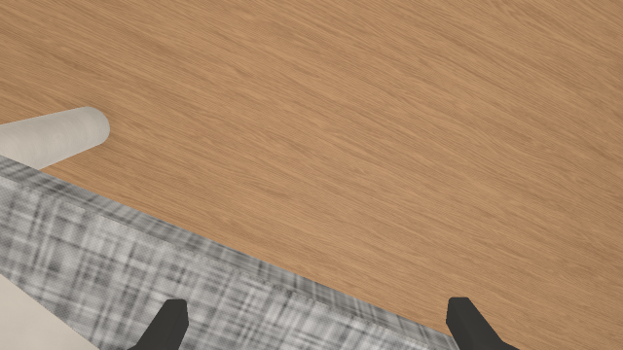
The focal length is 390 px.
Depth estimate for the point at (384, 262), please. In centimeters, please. 101.5 cm
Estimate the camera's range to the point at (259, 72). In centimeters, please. 87.3 cm
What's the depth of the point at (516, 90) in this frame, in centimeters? 90.0 cm
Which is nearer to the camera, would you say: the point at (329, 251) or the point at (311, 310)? the point at (311, 310)
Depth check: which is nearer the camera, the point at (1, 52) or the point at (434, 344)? the point at (434, 344)
